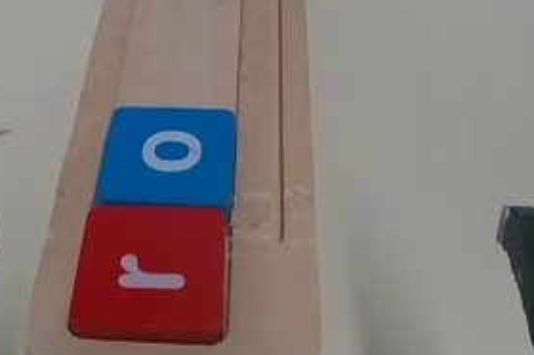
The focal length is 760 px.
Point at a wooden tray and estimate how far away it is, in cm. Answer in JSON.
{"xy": [201, 27], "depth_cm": 20.9}
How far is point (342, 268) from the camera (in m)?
0.160
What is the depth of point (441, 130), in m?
0.186
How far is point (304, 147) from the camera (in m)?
0.179
